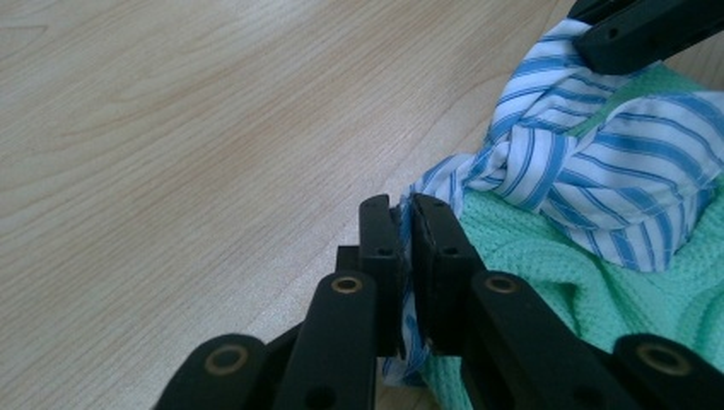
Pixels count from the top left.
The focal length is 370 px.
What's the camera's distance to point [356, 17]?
0.167 m.
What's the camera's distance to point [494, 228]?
0.110 m.
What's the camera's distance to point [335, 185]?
0.139 m.
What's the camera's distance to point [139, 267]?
0.123 m.
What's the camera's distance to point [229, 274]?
0.125 m.
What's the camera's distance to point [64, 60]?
0.148 m.
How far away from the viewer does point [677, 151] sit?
0.091 m.
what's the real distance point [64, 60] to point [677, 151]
0.211 m.
